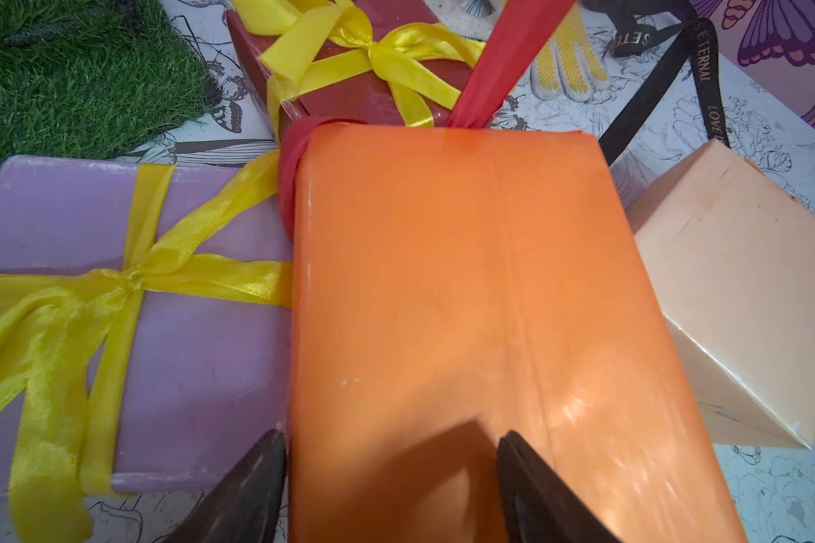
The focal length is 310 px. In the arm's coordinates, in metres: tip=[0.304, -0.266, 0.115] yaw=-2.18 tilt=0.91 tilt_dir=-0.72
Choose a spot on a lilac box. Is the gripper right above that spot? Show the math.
Lilac box: pixel (205, 392)
Where the gripper would land: (393, 447)
Offset right in the image ≈ -0.068 m
Offset up in the image ≈ 0.017 m
Image right, in the arm's axes = (cos(yaw), sin(yaw)) = (cos(-2.18), sin(-2.18)) = (-0.572, -0.820)
Image up, in the arm's axes = (-sin(yaw), cos(yaw)) = (0.820, -0.572)
Move = offset right × image right + offset up × image up = -0.068 × (-0.572, -0.820) + 0.017 × (0.820, -0.572) = (0.053, 0.046) m
Goal = tip + move = (0.304, -0.266) + (0.053, 0.046) = (0.357, -0.220) m
Length of the move = √(0.053² + 0.046²) = 0.070 m
Lined up (within 0.02 m)? 0.070 ≥ 0.02, so no
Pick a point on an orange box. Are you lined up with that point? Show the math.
Orange box: pixel (477, 313)
Where the gripper would land: (393, 447)
Offset right in the image ≈ 0.028 m
Offset up in the image ≈ 0.037 m
Image right, in the arm's axes = (cos(yaw), sin(yaw)) = (cos(-2.18), sin(-2.18)) = (-0.572, -0.820)
Image up, in the arm's axes = (-sin(yaw), cos(yaw)) = (0.820, -0.572)
Move = offset right × image right + offset up × image up = 0.028 × (-0.572, -0.820) + 0.037 × (0.820, -0.572) = (0.014, -0.044) m
Goal = tip + move = (0.304, -0.266) + (0.014, -0.044) = (0.318, -0.310) m
Length of the move = √(0.014² + (-0.044)²) = 0.046 m
Lined up (within 0.02 m)? 0.046 ≥ 0.02, so no
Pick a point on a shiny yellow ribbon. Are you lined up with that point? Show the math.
Shiny yellow ribbon: pixel (32, 350)
Where the gripper would land: (393, 447)
Offset right in the image ≈ -0.123 m
Offset up in the image ≈ 0.028 m
Image right, in the arm's axes = (cos(yaw), sin(yaw)) = (cos(-2.18), sin(-2.18)) = (-0.572, -0.820)
Image up, in the arm's axes = (-sin(yaw), cos(yaw)) = (0.820, -0.572)
Move = offset right × image right + offset up × image up = -0.123 × (-0.572, -0.820) + 0.028 × (0.820, -0.572) = (0.093, 0.085) m
Goal = tip + move = (0.304, -0.266) + (0.093, 0.085) = (0.397, -0.181) m
Length of the move = √(0.093² + 0.085²) = 0.126 m
Lined up (within 0.02 m)? 0.126 ≥ 0.02, so no
